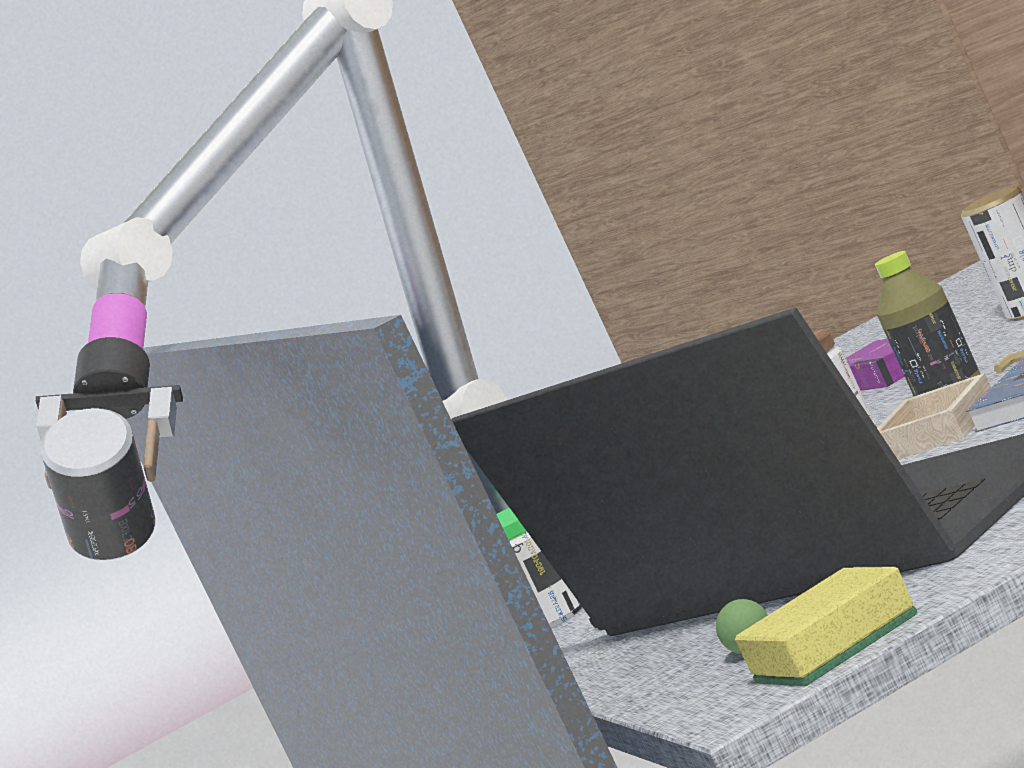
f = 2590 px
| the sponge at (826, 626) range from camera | 1.8 metres. |
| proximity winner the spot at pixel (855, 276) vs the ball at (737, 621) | The ball at (737, 621). |
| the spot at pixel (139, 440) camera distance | 2.7 metres. |
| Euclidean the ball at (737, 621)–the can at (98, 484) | 0.5 metres. |
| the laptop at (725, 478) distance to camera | 1.9 metres. |
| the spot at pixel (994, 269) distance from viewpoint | 2.6 metres. |
